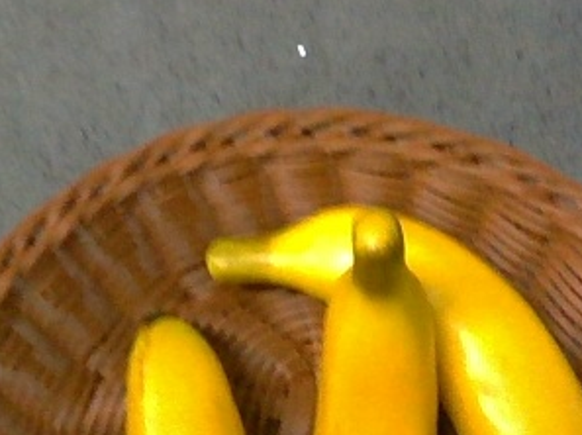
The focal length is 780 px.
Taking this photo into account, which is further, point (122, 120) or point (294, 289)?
point (122, 120)

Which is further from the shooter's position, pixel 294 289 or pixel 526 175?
pixel 294 289

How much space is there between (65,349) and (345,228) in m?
0.11

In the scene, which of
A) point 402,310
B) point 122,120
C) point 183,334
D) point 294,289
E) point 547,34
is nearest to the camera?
point 402,310

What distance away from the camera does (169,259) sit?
295 mm

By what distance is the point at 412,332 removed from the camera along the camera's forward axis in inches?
9.28

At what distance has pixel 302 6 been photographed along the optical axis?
40.6 centimetres

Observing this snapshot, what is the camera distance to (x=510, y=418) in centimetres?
24.6

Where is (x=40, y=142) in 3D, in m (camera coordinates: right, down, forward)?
(-0.119, -0.035, 0.359)

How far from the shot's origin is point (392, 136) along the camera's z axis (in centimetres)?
27.8

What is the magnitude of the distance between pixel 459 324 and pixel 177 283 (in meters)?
0.10

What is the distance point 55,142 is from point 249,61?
0.10 metres

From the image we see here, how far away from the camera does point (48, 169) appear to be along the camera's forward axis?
1.146ft

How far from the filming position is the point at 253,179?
0.29 metres

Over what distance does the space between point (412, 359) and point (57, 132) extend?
0.21m

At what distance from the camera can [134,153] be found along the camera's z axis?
0.892 ft

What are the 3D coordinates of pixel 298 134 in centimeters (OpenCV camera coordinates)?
(0.2, -3.0, 28.0)

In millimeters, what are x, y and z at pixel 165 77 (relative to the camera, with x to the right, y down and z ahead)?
(-62, -70, 380)

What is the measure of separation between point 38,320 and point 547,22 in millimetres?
285

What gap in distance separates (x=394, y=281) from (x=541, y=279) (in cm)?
6.5

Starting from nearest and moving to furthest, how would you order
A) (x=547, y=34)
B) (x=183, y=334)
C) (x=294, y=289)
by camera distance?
(x=183, y=334) < (x=294, y=289) < (x=547, y=34)

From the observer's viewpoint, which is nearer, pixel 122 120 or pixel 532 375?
pixel 532 375

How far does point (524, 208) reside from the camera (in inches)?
10.56
